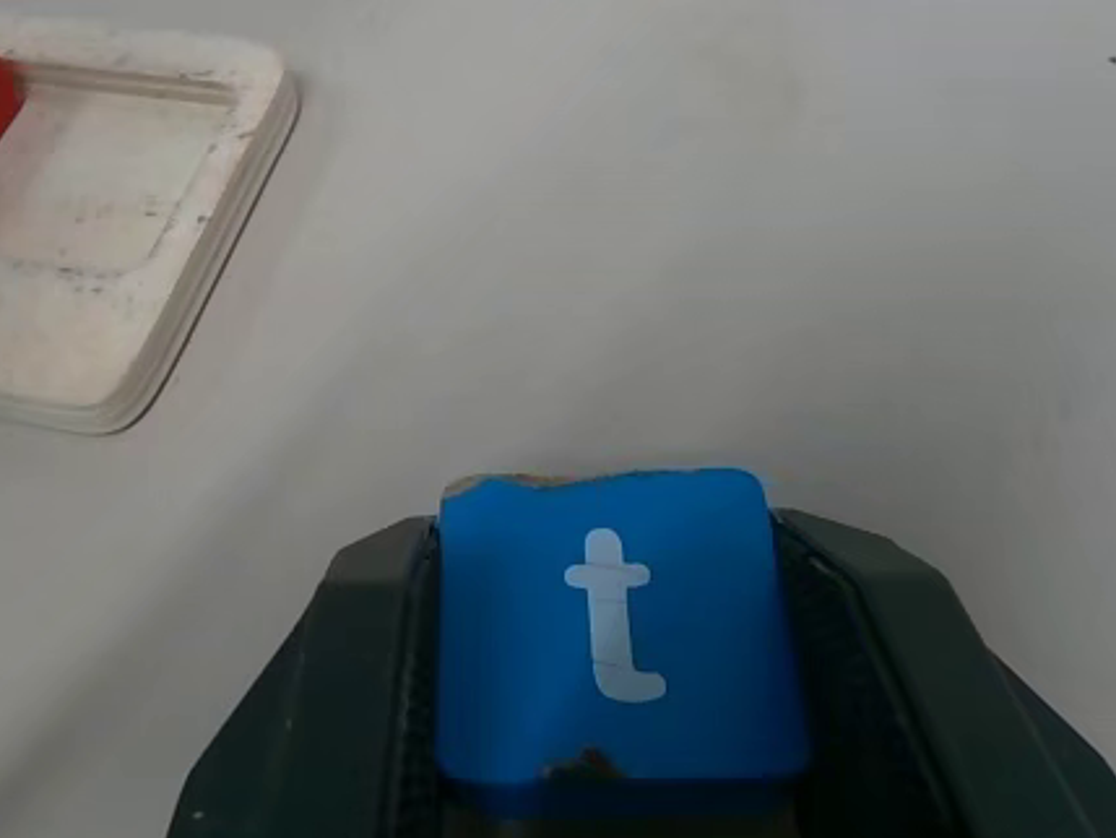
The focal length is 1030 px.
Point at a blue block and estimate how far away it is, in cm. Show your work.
Location: (612, 638)
Opposite edges: (610, 479), (625, 810)
Span in pixels = √((625 − 610)² + (810 − 479)²) = 331 px
Physical span ≈ 2.9 cm
Distance = focal length × physical span ÷ span in pixels = 1030 × 2.9 ÷ 331 = 9.0 cm
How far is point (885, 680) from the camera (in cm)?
6.9
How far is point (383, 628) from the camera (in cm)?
7.5
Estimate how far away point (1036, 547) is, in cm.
9.6
